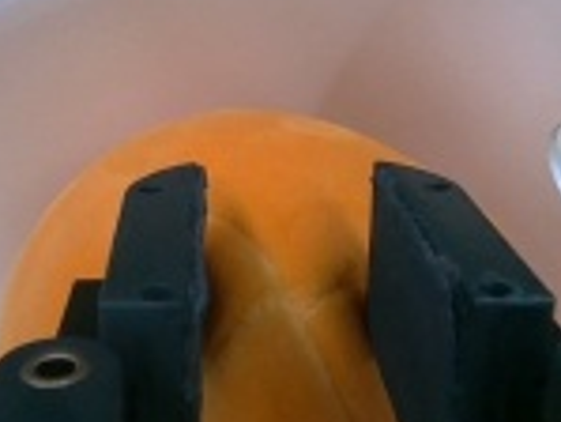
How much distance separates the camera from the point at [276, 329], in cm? 10.3 cm
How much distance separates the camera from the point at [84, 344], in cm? 7.3 cm
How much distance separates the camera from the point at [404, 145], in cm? 20.0 cm
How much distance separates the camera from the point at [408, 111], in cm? 19.2 cm
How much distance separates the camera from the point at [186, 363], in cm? 7.7 cm
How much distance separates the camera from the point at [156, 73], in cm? 16.2 cm
